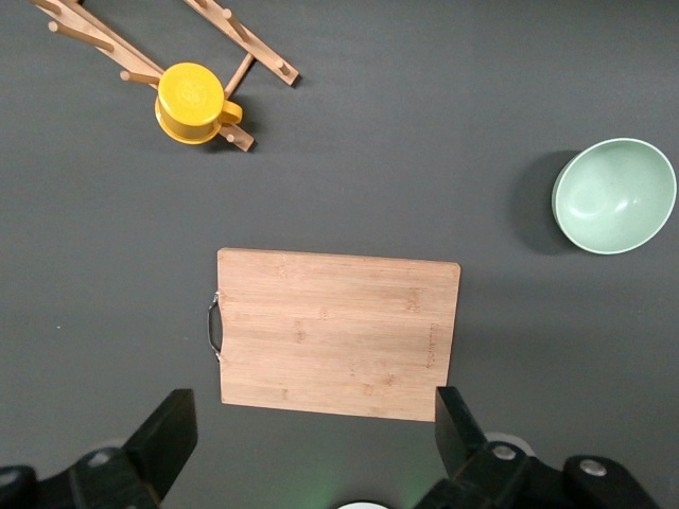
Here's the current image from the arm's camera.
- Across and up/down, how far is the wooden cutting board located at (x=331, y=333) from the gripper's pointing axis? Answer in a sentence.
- In the gripper's own frame, pointing the fingers straight at the wooden cutting board located at (x=331, y=333) calls for a shift of 0.6 centimetres to the left and 7.9 centimetres down.
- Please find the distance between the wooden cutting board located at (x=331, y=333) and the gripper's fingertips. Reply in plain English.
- Straight-line range from the fingertips to the wooden cutting board located at (x=331, y=333): 41.8 centimetres.
